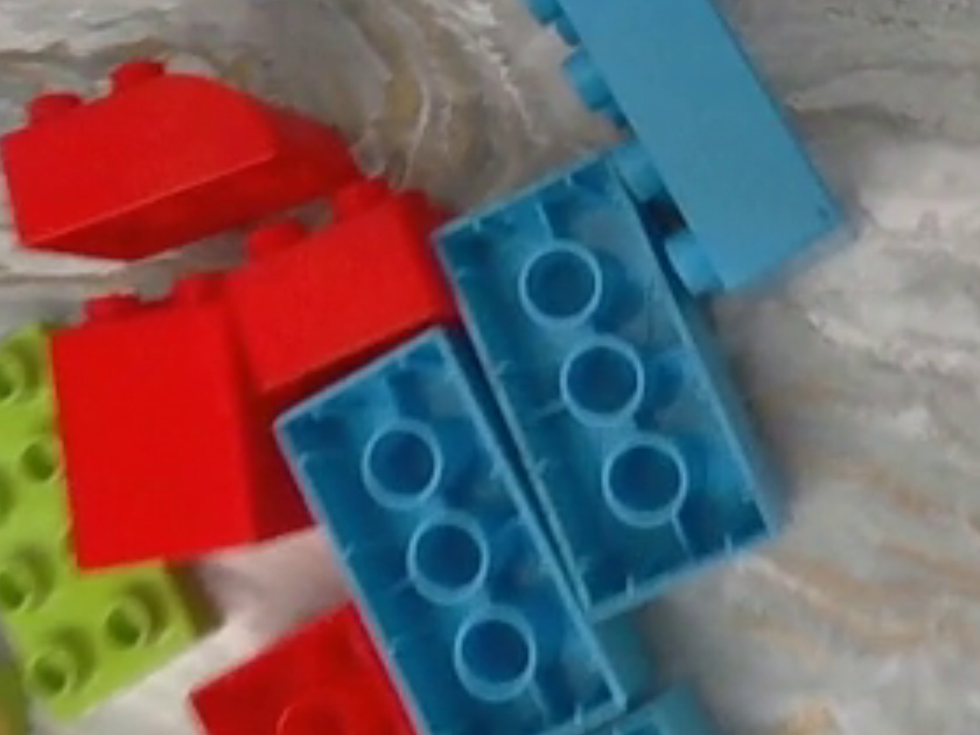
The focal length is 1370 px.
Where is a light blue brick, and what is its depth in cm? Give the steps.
Location: (414, 491)
Endpoints: (362, 611), (537, 516)
Size in the image = sqrt((537 - 362)**2 + (611 - 516)**2) = 199 px
Actual size ~ 3.0 cm
Distance from the camera = focal length * actual size / size in the image = 1370 * 3.0 / 199 = 20.7 cm
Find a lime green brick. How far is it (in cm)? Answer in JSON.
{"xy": [89, 631], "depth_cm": 23.3}
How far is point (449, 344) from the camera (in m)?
0.208
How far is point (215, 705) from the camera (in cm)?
21.5
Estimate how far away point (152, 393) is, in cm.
21.1
